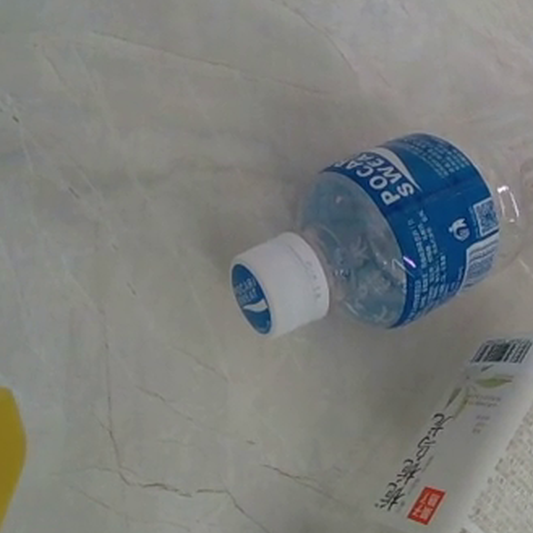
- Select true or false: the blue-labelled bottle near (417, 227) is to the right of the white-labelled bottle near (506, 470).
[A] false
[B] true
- A
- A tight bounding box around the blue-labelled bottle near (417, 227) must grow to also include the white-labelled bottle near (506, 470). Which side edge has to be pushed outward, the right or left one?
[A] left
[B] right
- B
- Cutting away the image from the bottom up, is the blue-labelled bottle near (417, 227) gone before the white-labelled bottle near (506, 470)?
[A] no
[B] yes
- A
